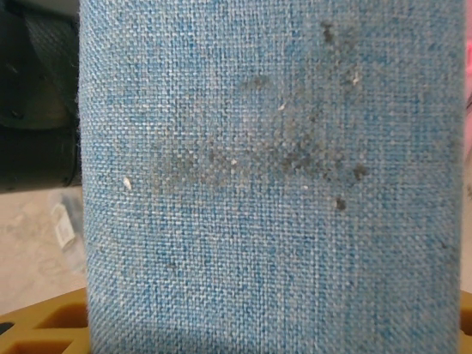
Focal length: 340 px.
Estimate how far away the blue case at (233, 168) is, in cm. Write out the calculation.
Physical span ≈ 5.8 cm
Edge pixels: (82, 168), (462, 168)
Apparent span = 462 - 82 = 380 px
Depth = focal length × physical span / apparent span = 340 × 5.8 / 380 = 5.2 cm
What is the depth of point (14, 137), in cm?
15.3
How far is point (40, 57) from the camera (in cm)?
12.9
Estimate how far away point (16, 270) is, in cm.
42.6
